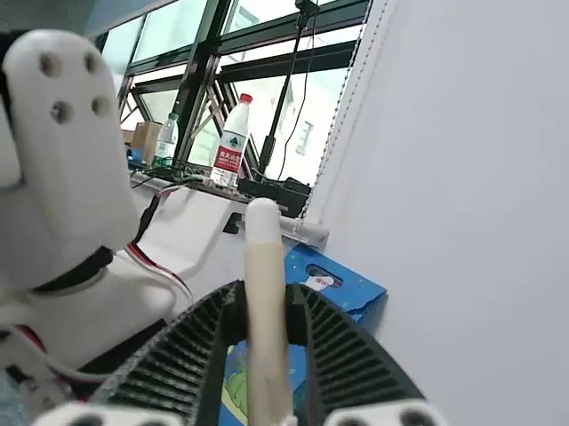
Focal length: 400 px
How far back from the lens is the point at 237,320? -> Around 12.0 centimeters.
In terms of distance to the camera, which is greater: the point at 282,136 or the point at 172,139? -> The point at 172,139 is deeper.
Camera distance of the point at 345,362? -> Around 9.1 centimeters.
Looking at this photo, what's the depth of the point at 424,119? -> About 55.9 centimeters.
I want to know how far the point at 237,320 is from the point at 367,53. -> My estimate is 63.6 centimeters.
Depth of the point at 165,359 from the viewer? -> It's roughly 9.0 centimeters from the lens.
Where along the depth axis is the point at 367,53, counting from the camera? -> About 66.5 centimeters from the camera.
